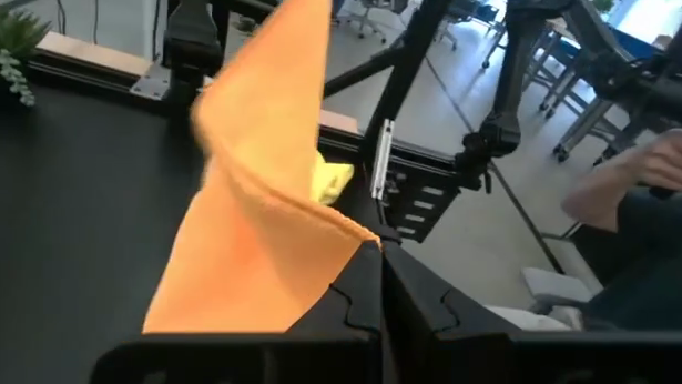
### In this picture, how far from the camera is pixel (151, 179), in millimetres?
513 mm

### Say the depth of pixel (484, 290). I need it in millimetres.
1855 mm

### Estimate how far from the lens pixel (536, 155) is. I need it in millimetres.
3516 mm

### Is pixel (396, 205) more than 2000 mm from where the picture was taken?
nope

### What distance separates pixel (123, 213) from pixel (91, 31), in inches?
105.9 in

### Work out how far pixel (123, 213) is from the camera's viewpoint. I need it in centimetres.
45.5 cm

